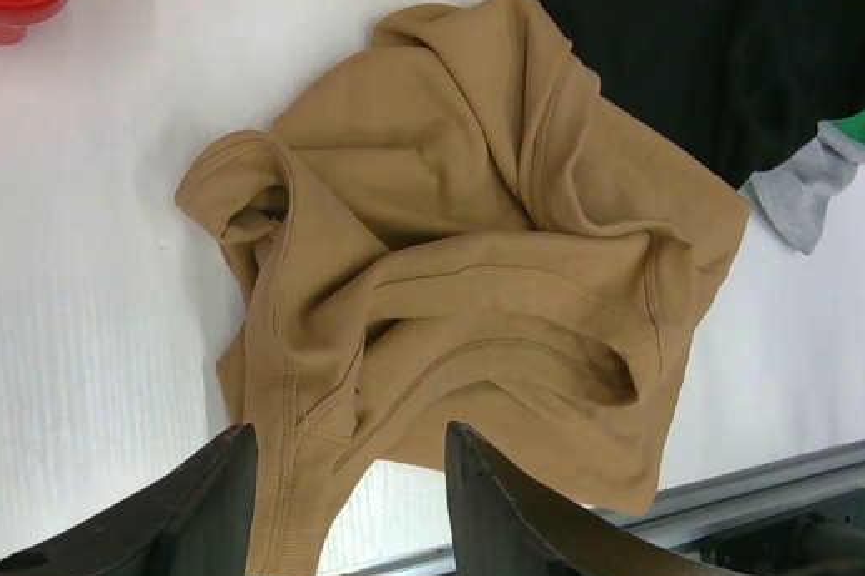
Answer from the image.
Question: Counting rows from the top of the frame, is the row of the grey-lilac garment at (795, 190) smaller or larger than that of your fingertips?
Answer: smaller

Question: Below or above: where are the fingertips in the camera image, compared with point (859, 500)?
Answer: above

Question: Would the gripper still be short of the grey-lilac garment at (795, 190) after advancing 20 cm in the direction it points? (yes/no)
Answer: yes

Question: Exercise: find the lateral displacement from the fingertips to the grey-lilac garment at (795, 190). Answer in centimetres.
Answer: right: 30

